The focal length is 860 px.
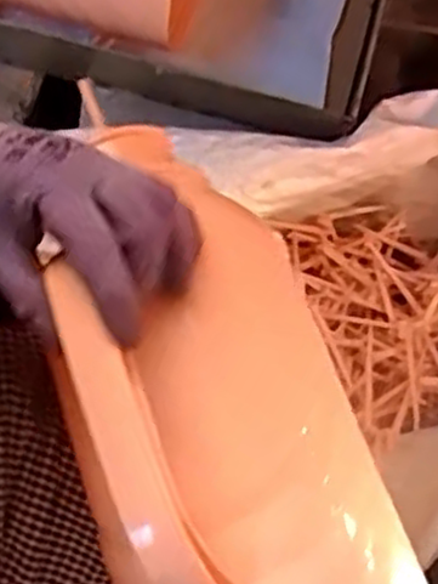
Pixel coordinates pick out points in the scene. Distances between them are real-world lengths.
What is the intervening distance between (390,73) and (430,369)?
1.181 ft

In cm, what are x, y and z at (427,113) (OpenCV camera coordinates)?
(17.5, -14.8, 75.5)

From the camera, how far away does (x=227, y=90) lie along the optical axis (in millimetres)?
770

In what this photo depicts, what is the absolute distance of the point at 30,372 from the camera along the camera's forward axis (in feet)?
1.607

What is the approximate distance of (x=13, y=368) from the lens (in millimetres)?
487

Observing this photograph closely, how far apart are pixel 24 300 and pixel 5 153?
0.064 metres

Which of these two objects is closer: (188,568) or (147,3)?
(188,568)

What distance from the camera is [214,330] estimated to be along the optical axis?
0.446m

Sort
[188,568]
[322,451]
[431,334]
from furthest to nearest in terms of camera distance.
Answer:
[431,334], [322,451], [188,568]

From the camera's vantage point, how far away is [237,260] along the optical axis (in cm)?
46.0

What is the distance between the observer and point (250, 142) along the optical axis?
75.6cm

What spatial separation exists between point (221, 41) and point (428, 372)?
372 mm

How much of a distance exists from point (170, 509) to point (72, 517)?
0.163 metres

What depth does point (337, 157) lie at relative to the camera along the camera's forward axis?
744mm

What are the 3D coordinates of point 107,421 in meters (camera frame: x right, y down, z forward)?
(-0.048, 0.056, 0.364)

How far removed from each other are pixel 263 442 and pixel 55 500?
14.5cm

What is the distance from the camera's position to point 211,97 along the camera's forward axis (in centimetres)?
77.7

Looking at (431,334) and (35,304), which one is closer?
(35,304)

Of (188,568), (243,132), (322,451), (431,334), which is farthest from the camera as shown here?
(431,334)

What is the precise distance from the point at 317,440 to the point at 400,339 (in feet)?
1.337

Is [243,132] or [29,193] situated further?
[243,132]

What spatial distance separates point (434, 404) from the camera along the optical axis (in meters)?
0.906

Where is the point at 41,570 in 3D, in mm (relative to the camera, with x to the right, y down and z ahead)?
(-107, 169, 501)
